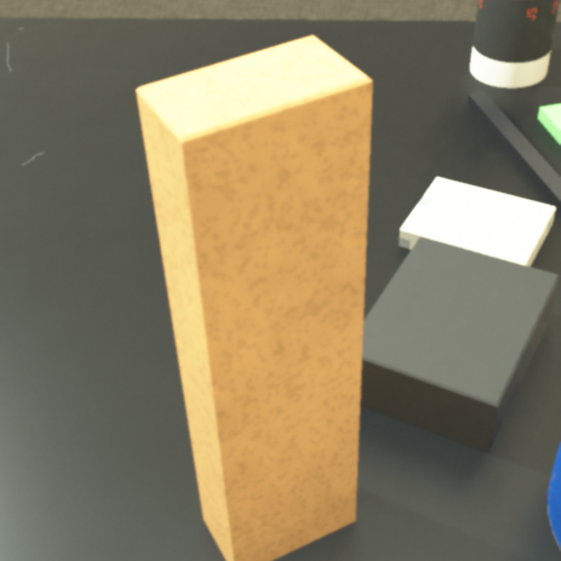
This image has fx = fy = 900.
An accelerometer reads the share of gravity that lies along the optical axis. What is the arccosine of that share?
49°
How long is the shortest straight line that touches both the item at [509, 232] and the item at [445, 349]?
0.019 meters
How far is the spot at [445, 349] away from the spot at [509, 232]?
0.096 meters
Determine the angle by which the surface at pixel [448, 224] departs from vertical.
90°
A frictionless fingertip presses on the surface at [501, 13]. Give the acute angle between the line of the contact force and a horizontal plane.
0°
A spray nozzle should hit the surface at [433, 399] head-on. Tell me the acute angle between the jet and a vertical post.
90°
